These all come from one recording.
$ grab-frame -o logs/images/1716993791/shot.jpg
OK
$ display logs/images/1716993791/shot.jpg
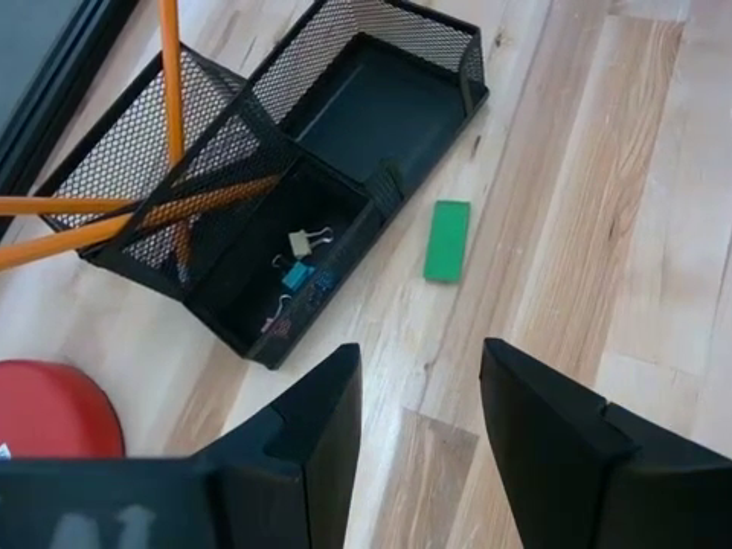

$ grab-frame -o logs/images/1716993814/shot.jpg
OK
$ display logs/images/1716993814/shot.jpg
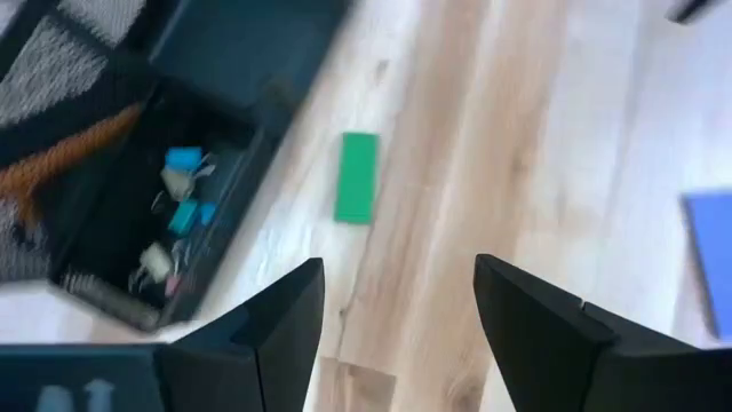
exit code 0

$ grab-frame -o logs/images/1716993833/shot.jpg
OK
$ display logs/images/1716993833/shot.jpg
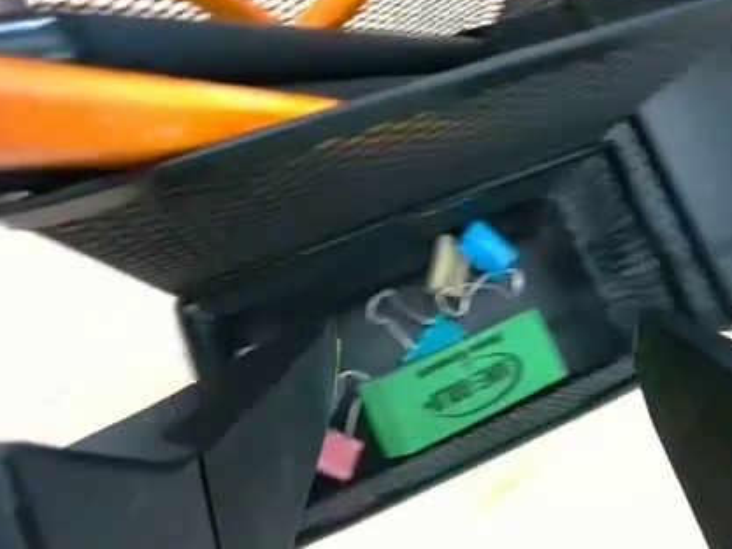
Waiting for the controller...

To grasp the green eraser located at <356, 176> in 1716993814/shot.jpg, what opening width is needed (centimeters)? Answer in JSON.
{"estimate_cm": 2.0}

